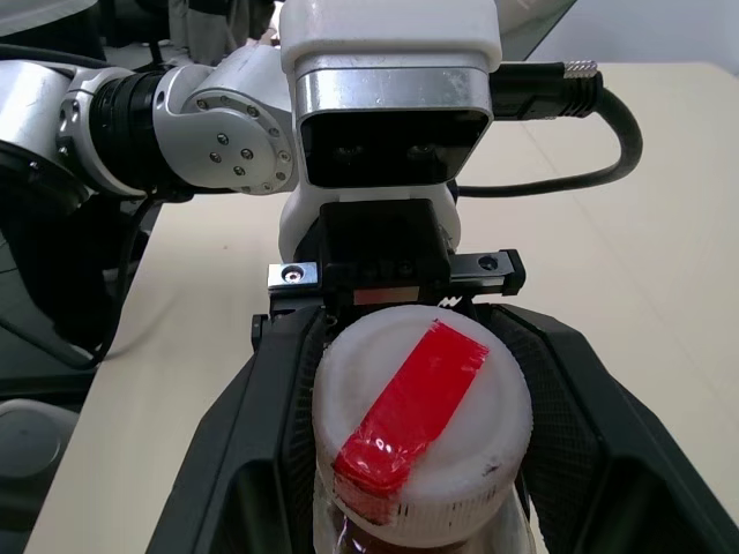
the surface at column 256, row 105/the cap at column 422, row 433 closer to camera	cap at column 422, row 433
the surface at column 340, row 19 depth (metres)	0.081
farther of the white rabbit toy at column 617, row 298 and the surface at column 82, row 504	Not in frame
red strip pixel	column 411, row 409
depth of the surface at column 344, row 90 (metres)	0.083
